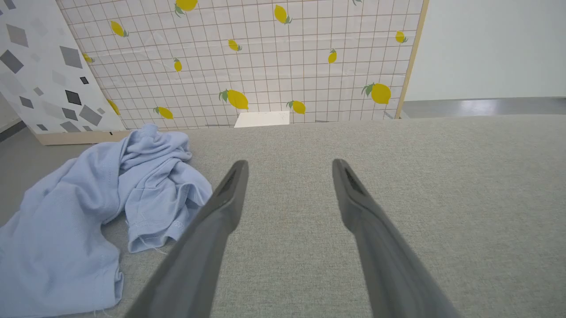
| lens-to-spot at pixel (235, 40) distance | 30 inches. |
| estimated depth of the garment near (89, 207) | 8 inches. |
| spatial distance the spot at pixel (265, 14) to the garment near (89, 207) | 29 inches. |
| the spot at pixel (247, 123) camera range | 34 inches. |
